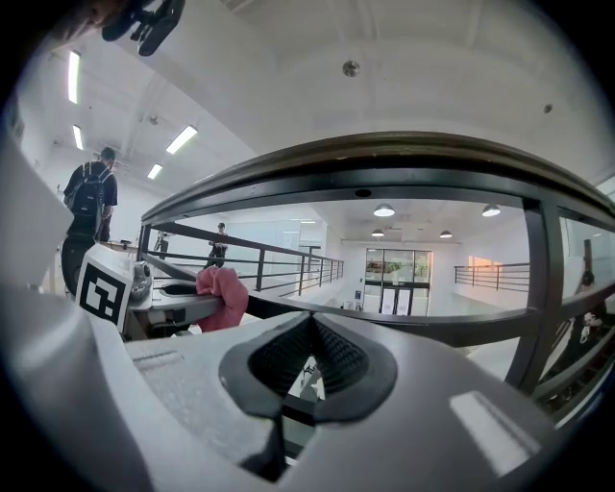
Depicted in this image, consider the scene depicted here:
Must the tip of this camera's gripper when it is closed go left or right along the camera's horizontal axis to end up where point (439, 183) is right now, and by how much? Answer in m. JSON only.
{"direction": "right", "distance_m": 0.145}

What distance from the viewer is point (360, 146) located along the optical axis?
0.472ft

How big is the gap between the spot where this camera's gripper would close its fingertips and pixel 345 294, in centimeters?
709.2

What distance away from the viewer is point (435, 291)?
17.399 feet

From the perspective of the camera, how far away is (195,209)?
11.29 inches

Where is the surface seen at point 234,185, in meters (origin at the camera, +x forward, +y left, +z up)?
(0.219, 0.130, 0.096)

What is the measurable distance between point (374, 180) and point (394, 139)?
0.055 m

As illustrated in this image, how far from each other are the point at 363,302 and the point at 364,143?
7.340 m

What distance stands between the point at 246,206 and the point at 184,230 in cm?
100.5

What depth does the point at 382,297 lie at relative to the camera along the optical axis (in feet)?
20.714

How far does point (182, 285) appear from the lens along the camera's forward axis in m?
0.176

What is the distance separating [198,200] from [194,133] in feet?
9.147

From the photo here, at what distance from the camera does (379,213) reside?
10.542 ft

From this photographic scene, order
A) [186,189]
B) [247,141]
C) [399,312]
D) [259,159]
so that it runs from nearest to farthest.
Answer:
[259,159] → [186,189] → [247,141] → [399,312]

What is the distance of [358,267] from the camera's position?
6.695 m

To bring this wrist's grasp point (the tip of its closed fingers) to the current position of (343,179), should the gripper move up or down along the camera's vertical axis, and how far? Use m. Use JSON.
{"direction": "up", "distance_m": 0.127}

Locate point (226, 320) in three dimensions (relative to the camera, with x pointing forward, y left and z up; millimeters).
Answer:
(177, 124, -112)

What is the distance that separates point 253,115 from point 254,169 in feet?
5.206

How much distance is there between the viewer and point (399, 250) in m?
6.393

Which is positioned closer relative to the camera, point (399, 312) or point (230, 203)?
point (230, 203)

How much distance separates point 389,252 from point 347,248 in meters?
2.075

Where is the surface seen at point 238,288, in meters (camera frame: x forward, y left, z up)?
(0.185, 0.103, -0.064)

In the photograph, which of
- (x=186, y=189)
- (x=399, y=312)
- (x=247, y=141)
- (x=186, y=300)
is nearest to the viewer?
(x=186, y=300)

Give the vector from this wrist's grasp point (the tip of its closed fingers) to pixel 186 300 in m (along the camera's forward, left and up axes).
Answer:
(0.036, 0.150, -0.019)

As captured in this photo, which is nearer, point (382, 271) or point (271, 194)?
point (271, 194)

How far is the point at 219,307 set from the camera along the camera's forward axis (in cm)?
17.5

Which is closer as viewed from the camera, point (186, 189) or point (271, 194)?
point (271, 194)
